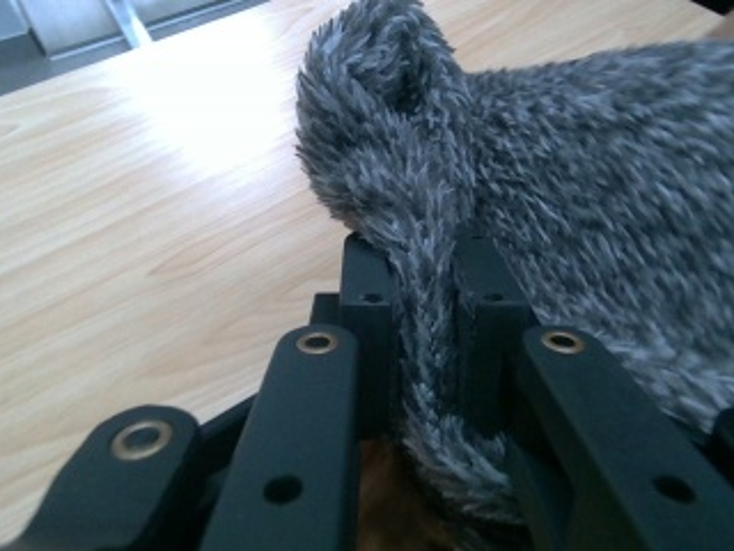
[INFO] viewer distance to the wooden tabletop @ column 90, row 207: 29.8 centimetres
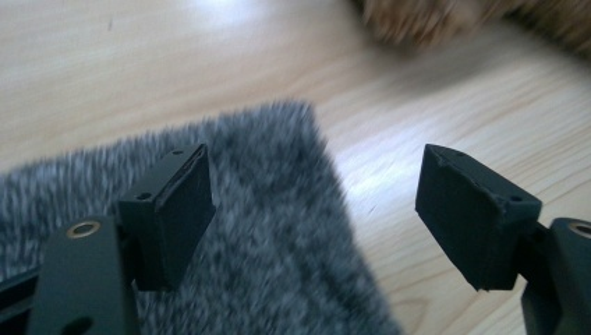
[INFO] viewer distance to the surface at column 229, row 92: 16.0 centimetres
